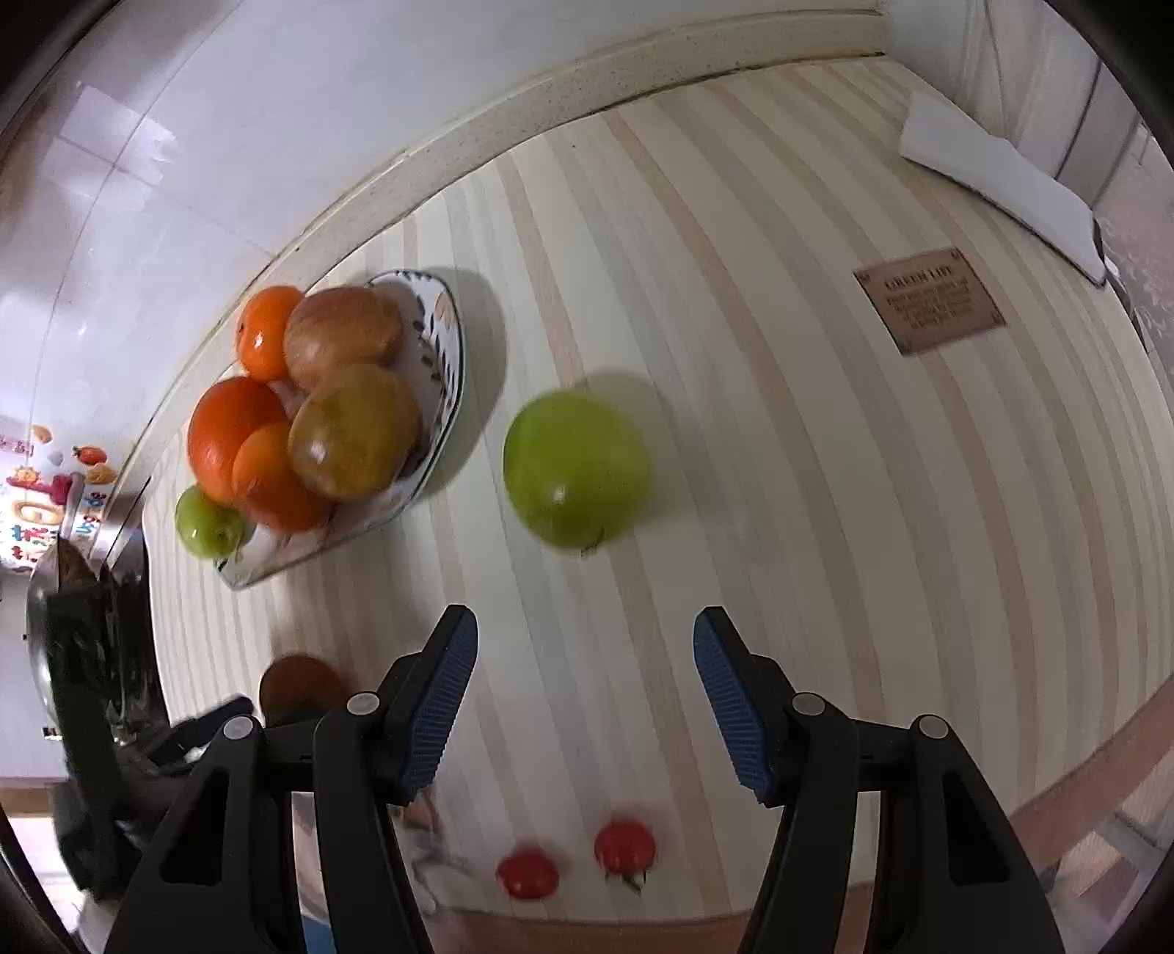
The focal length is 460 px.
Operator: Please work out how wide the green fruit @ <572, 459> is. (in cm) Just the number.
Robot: 5.6
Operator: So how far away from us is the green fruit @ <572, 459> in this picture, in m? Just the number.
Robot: 0.154
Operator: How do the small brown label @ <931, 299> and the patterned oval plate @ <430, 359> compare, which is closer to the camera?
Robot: small brown label
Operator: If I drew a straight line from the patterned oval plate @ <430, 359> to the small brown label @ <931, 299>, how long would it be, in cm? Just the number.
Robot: 26.2
